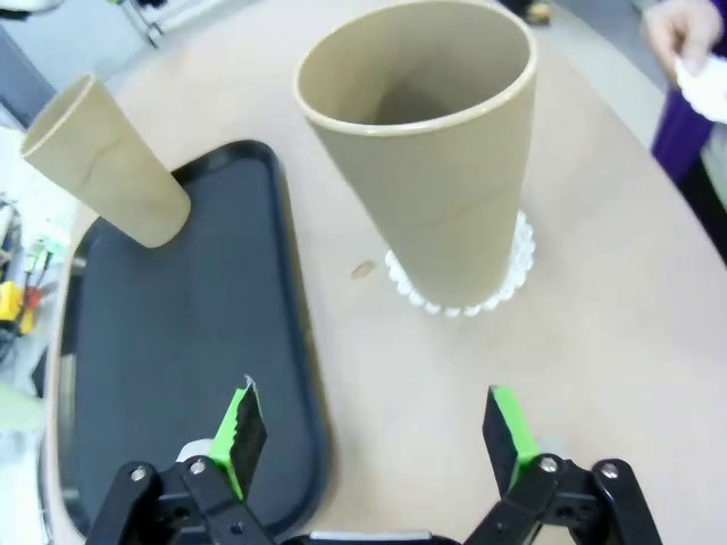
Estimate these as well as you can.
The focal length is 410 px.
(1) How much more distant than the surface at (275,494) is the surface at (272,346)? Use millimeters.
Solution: 44 mm.
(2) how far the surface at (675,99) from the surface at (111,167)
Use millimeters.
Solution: 612 mm.
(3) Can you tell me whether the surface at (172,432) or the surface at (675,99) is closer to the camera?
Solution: The surface at (172,432).
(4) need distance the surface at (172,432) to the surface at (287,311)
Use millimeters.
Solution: 123 mm.
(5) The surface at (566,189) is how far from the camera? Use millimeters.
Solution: 256 mm.
